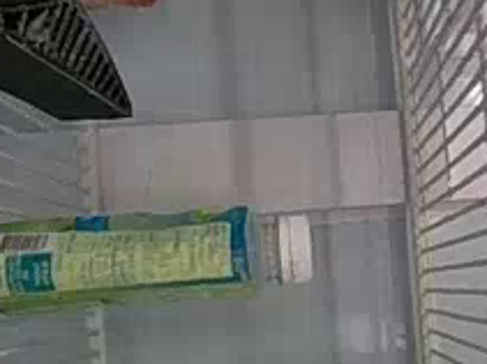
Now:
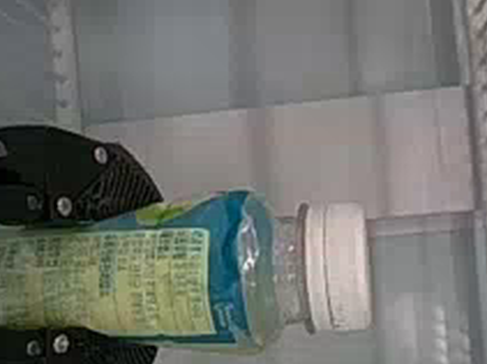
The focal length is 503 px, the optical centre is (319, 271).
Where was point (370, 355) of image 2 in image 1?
[324, 316]
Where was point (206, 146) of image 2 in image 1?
[198, 147]
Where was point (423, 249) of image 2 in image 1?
[366, 234]
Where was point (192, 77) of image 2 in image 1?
[187, 93]
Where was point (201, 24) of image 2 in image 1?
[196, 52]
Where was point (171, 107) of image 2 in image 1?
[170, 116]
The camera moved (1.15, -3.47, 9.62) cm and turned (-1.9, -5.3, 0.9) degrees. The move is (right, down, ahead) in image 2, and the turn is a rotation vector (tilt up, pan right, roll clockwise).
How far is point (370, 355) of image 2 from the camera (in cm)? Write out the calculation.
Same point in image 1: (324, 316)
Lens distortion: small
With the camera's turn undone = (324, 316) rotated by (1.9, 5.3, -0.9) degrees = (371, 299)
Parallax in y = 299 - 355 = -56 px
Pixels from centre = 299 - 271 = 28 px
Depth = (focal length * move down - pixels from centre * move ahead) / parallax = (503 * (-3.47) - 28 * 9.62) / (-56) = (-1745.41 - 269.36) / (-56) = -2014.77 / (-56) = 36.0 cm
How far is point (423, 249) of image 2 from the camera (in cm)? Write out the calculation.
Same point in image 1: (366, 234)
Lens distortion: small
With the camera's turn undone = (366, 234) rotated by (1.9, 5.3, -0.9) degrees = (413, 215)
Parallax in y = 215 - 249 = -34 px
Pixels from centre = 215 - 271 = -56 px
Depth = (focal length * move down - pixels from centre * move ahead) / parallax = (503 * (-3.47) - (-56) * 9.62) / (-34) = (-1745.41 - (-538.72)) / (-34) = -1206.69 / (-34) = 35.5 cm
